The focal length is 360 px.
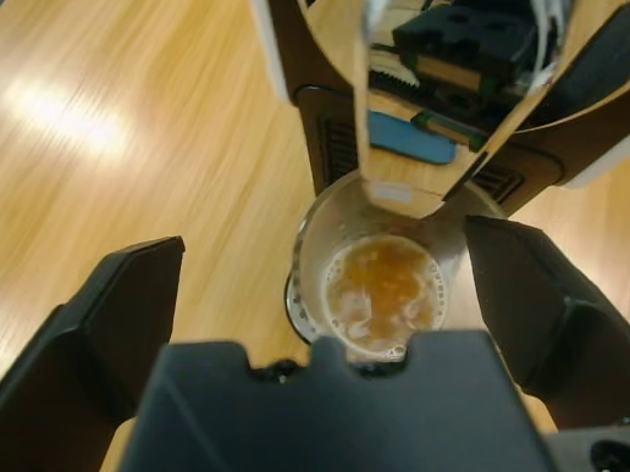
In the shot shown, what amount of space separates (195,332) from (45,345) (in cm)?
15.6

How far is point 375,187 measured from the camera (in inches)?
3.34

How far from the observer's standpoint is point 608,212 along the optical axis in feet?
0.737

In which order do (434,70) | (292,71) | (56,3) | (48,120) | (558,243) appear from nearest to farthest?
(434,70)
(292,71)
(558,243)
(48,120)
(56,3)

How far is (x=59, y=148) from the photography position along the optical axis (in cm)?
26.2

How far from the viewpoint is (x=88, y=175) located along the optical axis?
0.834ft

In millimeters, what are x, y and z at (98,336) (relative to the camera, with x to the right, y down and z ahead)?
(-45, 21, 74)

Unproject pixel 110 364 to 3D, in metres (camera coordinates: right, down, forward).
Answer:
(-0.044, 0.028, 0.077)

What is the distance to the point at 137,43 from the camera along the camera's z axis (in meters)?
0.287

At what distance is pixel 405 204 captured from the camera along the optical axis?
87 millimetres

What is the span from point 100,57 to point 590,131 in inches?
12.57

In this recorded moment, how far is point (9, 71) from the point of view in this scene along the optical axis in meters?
0.286

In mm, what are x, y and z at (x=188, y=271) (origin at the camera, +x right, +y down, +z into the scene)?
(-80, 22, 229)

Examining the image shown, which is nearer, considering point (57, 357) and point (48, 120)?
point (57, 357)

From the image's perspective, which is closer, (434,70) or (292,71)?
(434,70)

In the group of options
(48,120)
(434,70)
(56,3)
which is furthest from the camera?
(56,3)

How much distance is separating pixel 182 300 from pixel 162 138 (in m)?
0.116

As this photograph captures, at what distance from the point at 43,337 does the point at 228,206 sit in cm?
17.6

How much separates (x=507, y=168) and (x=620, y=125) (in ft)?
0.102

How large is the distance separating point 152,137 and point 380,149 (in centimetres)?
23.1

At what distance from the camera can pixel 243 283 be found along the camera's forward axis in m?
0.224

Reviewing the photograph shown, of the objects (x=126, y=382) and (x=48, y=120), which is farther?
(x=48, y=120)

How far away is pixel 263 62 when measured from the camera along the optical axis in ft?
0.901
